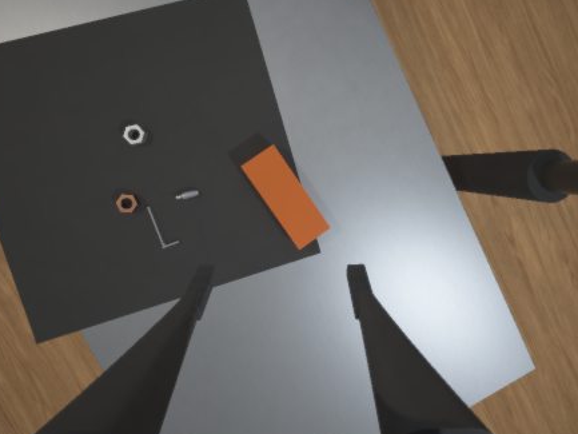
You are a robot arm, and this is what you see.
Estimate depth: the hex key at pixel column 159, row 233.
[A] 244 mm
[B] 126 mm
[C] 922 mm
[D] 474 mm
D

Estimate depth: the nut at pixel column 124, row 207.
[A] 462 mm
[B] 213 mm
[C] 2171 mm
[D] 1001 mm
A

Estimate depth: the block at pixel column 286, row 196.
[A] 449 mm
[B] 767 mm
A

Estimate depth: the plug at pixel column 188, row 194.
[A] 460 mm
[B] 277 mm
A

